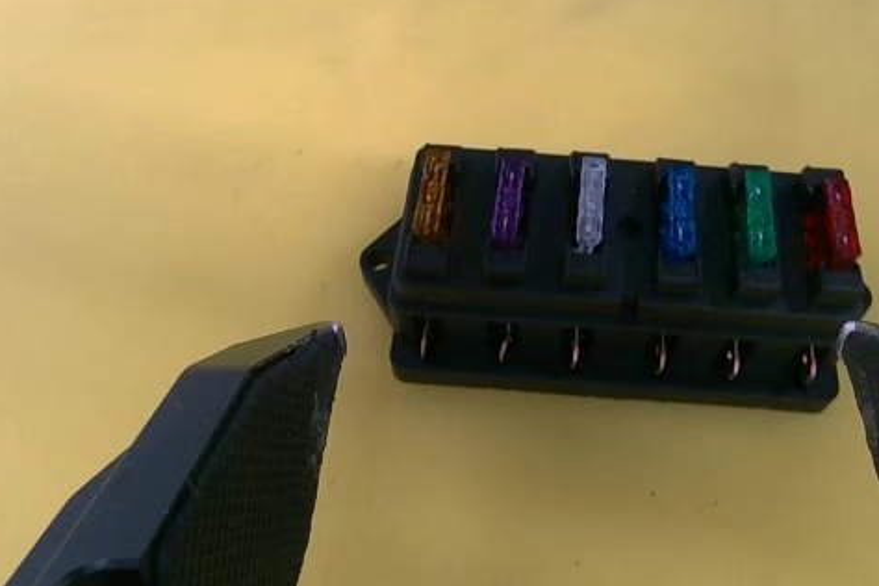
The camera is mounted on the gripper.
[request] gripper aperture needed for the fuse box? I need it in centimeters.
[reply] 4.7 cm
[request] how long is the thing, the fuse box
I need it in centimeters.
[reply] 10.2 cm
